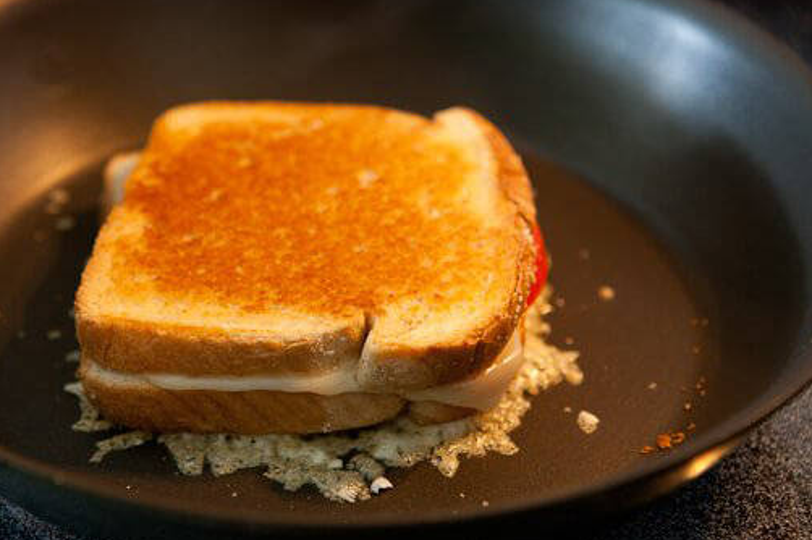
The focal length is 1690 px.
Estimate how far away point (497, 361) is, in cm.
43.4
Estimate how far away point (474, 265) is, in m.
0.446
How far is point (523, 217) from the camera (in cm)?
46.4
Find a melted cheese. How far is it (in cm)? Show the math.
Location: (334, 380)
Endpoints: (84, 371), (511, 380)
Span in the image = sqrt((511 - 84)^2 + (380 - 371)^2) = 427 px
True span ≈ 10.8 cm
Distance = focal length * true span / span in the image = 1690 * 10.8 / 427 = 42.7 cm
